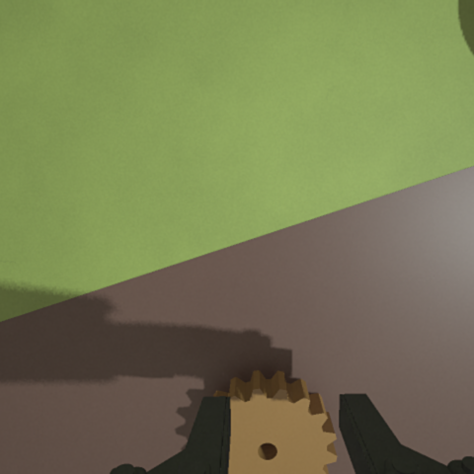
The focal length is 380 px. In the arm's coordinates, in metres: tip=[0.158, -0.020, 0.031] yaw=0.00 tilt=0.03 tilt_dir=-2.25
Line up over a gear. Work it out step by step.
Gear: pixel (278, 426)
Going straight down, the gripper lands at: (279, 368)
Error right in the picture ≈ -0.001 m
Error up in the picture ≈ -0.015 m
Picture right, in the arm's axes = (cos(yaw), sin(yaw)) = (cos(0.00), sin(0.00)) = (1.000, 0.000)
Picture up, in the arm's axes = (-sin(yaw), cos(yaw)) = (0.000, 1.000)
Move = error right × picture right + error up × picture up = -0.001 × (1.000, 0.000) + (-0.015) × (0.000, 1.000) = (-0.001, -0.015) m
Goal = tip + move = (0.158, -0.020) + (-0.001, -0.015) = (0.157, -0.035) m
Length of the move = √((-0.001)² + (-0.015)²) = 0.015 m
Lined up to begin with (within 0.02 m)? 0.015 < 0.02, so yes
